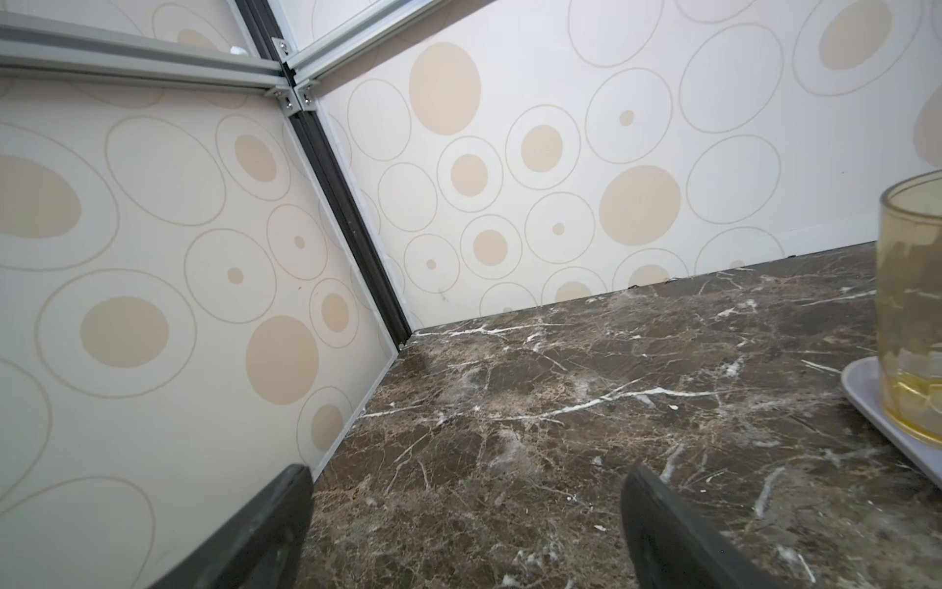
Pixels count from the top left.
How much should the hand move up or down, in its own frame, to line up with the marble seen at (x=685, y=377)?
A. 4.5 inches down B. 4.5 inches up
A. 4.5 inches down
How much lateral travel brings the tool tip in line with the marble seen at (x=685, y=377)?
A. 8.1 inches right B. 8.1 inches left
A. 8.1 inches right
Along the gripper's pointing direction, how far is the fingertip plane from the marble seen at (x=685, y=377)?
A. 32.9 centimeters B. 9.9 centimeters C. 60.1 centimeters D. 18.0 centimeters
D. 18.0 centimeters
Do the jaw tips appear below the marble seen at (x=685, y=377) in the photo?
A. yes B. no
A. yes
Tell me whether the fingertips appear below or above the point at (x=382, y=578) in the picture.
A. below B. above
B. above
